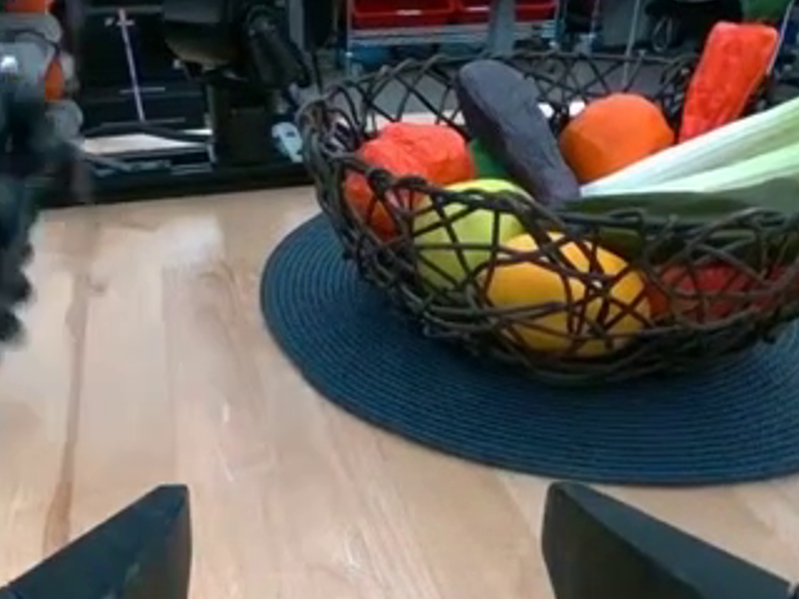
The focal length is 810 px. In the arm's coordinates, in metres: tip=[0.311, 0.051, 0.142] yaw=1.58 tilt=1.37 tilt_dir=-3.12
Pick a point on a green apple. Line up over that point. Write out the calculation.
Green apple: pixel (478, 228)
Spot straight below the gripper: below the image
Offset right in the image ≈ 0.067 m
Offset up in the image ≈ 0.242 m
Image right, in the arm's axes = (cos(yaw), sin(yaw)) = (cos(1.58), sin(1.58)) = (-0.009, 1.000)
Image up, in the arm's axes = (-sin(yaw), cos(yaw)) = (-1.000, -0.009)
Move = offset right * image right + offset up * image up = 0.067 * (-0.009, 1.000) + 0.242 * (-1.000, -0.009) = (-0.243, 0.065) m
New position = tip + move = (0.311, 0.051) + (-0.243, 0.065) = (0.068, 0.116) m
Length of the move = sqrt((-0.243)^2 + 0.065^2) = 0.252 m
Lined up to begin with (within 0.02 m)? 0.252 >= 0.02, so no
